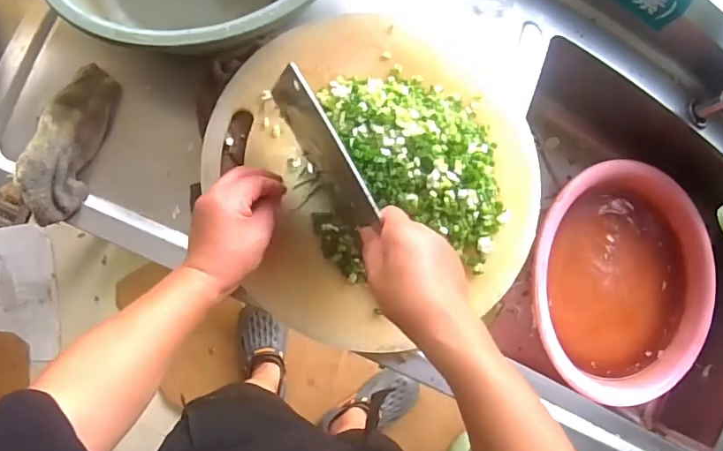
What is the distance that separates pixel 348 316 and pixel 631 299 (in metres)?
0.508

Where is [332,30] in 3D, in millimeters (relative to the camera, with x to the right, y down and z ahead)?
(-24, -218, 584)

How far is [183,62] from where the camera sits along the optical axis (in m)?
0.579

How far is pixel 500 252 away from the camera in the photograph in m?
0.591

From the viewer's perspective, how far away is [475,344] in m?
0.393

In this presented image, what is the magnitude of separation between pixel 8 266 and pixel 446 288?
1.262 meters

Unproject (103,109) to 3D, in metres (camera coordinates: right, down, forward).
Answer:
(-0.286, -0.142, 0.568)

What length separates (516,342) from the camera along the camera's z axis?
0.813 meters

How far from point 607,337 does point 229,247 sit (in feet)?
2.029

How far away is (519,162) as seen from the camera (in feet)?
1.949

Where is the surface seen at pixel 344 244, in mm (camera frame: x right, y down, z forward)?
(-18, 20, 562)

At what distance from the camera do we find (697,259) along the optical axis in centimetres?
74.0

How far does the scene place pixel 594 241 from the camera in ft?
2.646

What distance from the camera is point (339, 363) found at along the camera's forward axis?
4.166 ft

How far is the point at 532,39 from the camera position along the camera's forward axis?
645mm
